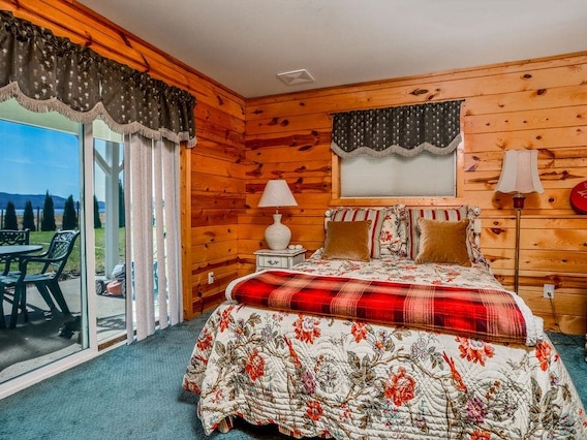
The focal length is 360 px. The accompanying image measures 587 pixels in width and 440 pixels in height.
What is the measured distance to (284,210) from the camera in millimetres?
3937

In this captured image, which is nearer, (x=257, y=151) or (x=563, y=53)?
(x=563, y=53)

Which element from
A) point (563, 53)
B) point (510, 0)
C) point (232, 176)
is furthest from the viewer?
point (232, 176)

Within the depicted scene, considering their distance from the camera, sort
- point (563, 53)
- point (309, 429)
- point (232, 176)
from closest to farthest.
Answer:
point (309, 429) → point (563, 53) → point (232, 176)

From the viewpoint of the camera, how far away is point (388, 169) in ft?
11.6

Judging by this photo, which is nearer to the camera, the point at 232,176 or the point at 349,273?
the point at 349,273

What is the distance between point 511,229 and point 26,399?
3621mm

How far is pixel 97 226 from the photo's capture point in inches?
99.9

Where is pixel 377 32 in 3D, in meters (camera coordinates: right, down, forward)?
(0.60, -1.34, 2.58)

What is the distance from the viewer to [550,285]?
118 inches

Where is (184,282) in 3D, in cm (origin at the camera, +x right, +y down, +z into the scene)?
(-97, 55, 317)

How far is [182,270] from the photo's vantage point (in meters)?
3.15

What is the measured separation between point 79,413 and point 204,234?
1.84m

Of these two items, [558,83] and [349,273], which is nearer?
[349,273]

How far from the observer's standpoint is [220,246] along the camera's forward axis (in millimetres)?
3724

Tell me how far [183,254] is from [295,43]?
197 centimetres

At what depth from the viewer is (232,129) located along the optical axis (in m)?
3.84

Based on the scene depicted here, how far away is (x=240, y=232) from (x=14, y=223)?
2.21 metres

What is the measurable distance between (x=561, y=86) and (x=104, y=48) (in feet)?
11.5

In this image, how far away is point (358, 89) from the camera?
11.8 feet

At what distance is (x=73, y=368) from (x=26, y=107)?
159 cm

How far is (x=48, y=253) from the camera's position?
7.81 ft

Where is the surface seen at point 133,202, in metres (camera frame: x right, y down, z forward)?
(-1.18, -0.13, 2.64)
